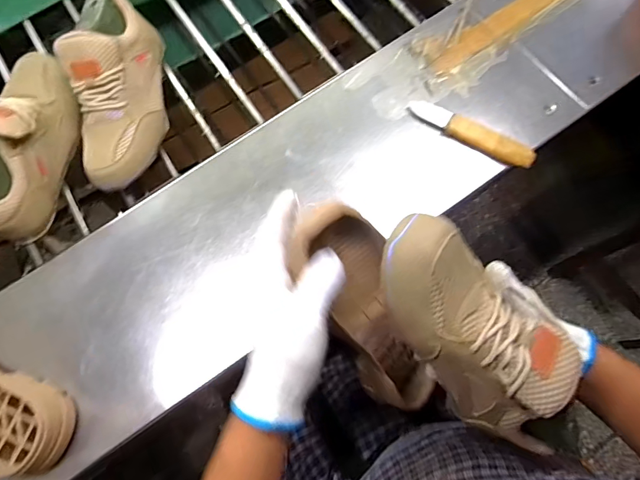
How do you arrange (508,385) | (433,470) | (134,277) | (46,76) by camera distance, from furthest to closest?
1. (46,76)
2. (134,277)
3. (433,470)
4. (508,385)

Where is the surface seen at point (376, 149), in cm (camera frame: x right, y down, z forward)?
(7.2, -11.5, 52.3)

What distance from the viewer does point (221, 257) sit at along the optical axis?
19.23 inches

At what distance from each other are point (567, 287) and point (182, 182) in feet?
3.679

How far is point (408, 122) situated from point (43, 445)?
21.28 inches

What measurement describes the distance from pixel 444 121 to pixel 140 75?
0.399 metres

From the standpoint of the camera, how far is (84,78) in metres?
0.504

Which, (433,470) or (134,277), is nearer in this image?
(433,470)

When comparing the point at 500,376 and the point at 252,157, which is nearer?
the point at 500,376

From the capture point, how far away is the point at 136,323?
1.555 feet

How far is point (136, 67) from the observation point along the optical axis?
53.6 centimetres

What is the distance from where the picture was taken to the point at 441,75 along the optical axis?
0.544m

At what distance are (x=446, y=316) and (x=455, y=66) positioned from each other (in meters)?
0.380

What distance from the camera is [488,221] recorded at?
1.208 metres

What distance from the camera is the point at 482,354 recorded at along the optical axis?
32.0 cm

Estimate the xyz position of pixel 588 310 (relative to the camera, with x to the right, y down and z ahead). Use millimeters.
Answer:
(749, 196, 1150)

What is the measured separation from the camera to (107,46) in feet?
1.633

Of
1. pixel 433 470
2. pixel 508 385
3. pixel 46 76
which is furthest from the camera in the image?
pixel 46 76

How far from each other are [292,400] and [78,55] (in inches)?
18.37

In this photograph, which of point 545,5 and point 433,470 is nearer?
point 433,470

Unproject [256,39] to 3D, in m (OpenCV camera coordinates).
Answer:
(-0.096, -0.303, 0.622)

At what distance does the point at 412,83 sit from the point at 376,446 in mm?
475

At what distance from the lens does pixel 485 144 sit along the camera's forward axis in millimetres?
506
